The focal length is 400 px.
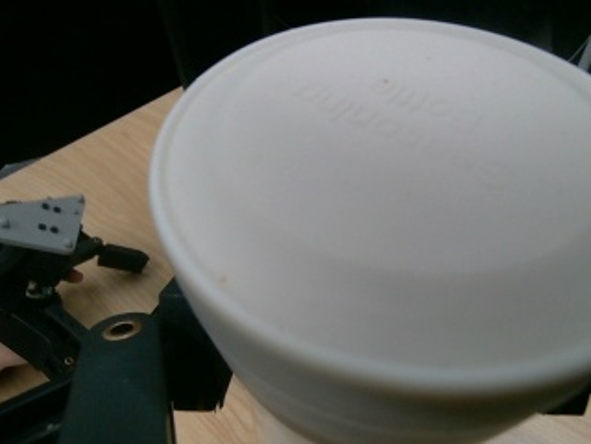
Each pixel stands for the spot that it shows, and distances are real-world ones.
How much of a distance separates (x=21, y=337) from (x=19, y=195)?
8.64 inches

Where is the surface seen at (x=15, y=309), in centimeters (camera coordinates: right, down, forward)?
(-19.8, 6.2, 30.2)

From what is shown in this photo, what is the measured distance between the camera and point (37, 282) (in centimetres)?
31.4

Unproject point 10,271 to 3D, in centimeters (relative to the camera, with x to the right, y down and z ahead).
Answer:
(-20.1, 3.5, 30.1)

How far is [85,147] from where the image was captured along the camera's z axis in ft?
1.854

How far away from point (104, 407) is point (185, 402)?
0.093ft

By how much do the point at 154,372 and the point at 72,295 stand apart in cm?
38.6

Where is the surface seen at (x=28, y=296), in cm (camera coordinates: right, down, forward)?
(-19.4, 5.5, 31.0)

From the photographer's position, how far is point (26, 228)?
0.904 ft

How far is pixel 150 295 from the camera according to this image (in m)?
0.397

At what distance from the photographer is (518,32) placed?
175.4 centimetres

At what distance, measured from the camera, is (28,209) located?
0.279 metres

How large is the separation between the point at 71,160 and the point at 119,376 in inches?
21.66

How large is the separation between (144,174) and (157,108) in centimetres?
14.6

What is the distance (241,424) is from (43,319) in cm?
16.5

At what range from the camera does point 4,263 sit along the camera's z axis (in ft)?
0.984

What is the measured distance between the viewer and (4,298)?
0.302 meters

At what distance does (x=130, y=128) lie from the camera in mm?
591
